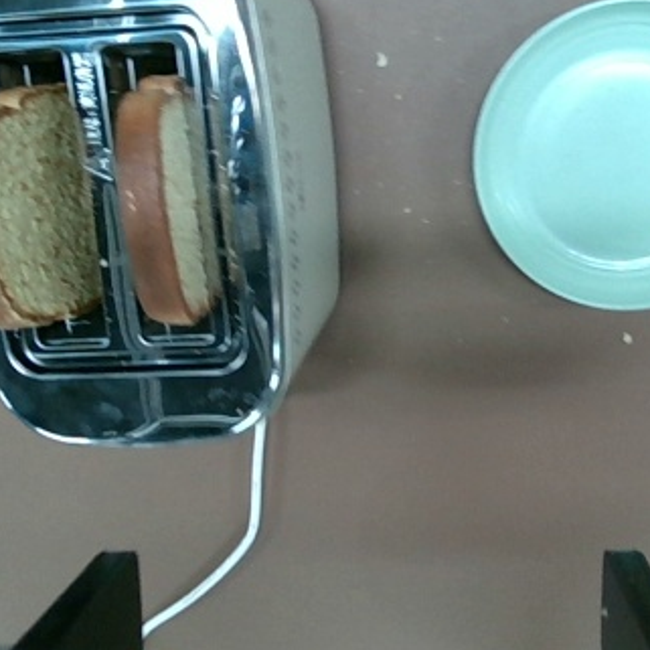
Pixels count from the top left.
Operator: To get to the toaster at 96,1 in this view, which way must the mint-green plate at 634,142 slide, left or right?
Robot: Left
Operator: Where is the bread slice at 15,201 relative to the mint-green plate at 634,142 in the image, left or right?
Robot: Left
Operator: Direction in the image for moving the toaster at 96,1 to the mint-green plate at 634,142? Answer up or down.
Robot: Down
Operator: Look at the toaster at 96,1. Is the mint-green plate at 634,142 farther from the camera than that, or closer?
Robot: Farther
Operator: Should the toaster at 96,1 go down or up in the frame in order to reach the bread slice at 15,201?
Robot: Down
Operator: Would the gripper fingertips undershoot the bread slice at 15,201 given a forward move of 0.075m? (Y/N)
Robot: Y
